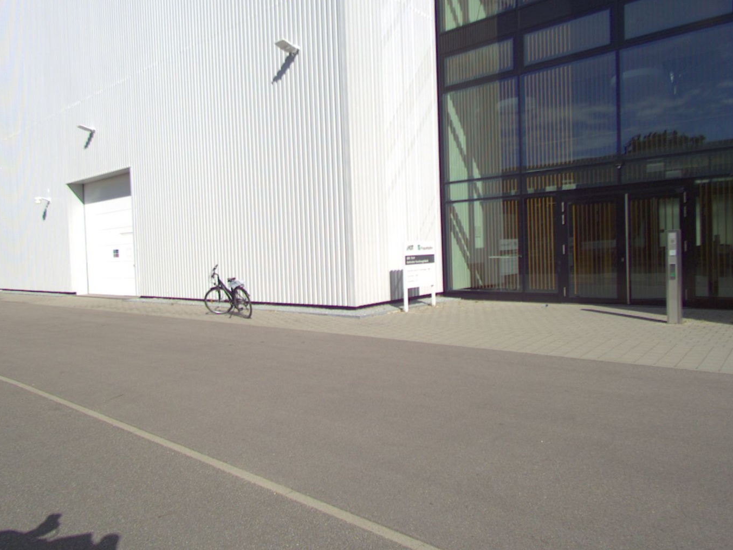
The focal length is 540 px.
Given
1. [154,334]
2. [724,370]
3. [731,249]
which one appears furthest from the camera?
[731,249]

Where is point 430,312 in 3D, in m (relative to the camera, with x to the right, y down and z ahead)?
(1.30, 0.77, 11.56)

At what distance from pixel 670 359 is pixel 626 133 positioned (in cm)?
693

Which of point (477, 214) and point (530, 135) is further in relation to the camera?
point (477, 214)

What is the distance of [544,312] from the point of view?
11.0m

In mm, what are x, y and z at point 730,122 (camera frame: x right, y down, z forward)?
(6784, -2796, 11013)

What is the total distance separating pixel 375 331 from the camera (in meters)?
9.38

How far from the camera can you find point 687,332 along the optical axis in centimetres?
837

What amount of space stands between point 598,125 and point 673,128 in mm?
1365

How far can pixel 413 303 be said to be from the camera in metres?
13.0

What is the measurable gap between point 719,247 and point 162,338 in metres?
10.8

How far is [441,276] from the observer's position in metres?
14.8

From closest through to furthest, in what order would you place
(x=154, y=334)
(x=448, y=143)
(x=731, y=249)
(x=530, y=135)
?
(x=154, y=334) → (x=731, y=249) → (x=530, y=135) → (x=448, y=143)

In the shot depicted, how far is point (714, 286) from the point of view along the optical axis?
37.1 feet

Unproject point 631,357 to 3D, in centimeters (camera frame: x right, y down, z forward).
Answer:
(308, 94, 679)

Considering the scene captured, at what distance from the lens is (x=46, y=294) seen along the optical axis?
21485mm

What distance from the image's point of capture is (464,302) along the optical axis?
44.2 feet

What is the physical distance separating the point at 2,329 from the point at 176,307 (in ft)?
13.7

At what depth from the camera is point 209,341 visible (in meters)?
8.95

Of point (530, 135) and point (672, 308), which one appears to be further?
point (530, 135)

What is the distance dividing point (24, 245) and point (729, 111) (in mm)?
25607

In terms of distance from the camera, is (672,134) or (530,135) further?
(530,135)

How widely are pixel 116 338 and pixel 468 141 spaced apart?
9586 millimetres
